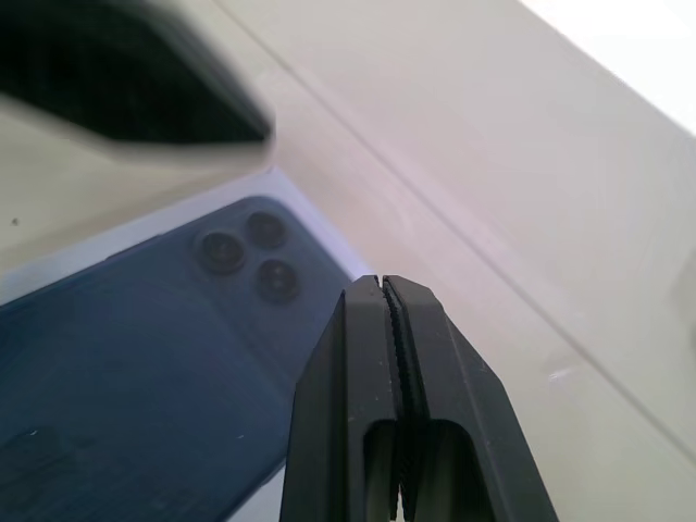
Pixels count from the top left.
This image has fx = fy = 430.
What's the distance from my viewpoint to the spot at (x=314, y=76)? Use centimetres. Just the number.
28.8
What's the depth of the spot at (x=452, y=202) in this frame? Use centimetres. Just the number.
25.9
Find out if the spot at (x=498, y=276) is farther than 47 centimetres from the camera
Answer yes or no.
No.
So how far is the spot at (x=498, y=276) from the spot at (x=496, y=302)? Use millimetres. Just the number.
19
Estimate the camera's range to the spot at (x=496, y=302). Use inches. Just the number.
8.8
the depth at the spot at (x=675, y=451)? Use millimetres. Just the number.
204
